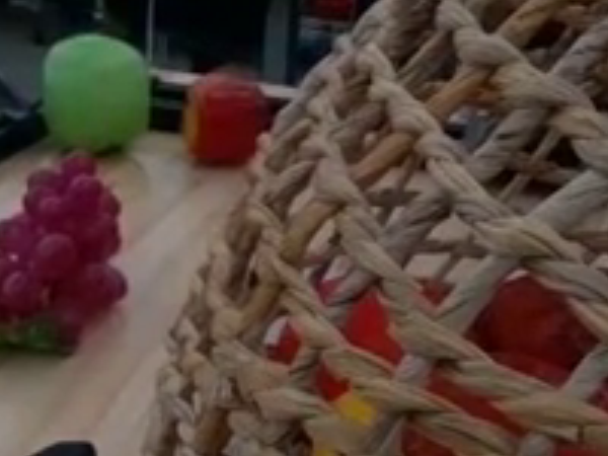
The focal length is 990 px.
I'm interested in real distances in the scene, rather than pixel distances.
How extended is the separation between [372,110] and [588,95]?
4.5cm

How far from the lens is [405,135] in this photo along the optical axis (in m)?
0.174

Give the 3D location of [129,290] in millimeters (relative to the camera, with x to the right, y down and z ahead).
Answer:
(-88, 32, 503)

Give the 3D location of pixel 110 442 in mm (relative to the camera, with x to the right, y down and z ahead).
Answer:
(-74, 83, 379)

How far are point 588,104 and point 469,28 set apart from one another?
32 millimetres

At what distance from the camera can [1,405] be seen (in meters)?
0.400

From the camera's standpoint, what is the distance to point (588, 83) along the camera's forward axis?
0.152 meters

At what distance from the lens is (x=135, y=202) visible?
61.8cm

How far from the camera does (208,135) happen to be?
0.693 m

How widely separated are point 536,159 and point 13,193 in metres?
0.509

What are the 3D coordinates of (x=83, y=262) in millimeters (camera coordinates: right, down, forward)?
(-102, 17, 466)

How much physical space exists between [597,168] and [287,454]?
8.1cm

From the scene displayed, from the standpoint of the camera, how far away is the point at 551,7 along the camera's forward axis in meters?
0.167

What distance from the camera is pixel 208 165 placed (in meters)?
0.695

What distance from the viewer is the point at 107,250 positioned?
48.5 cm

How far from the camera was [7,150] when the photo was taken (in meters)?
0.689
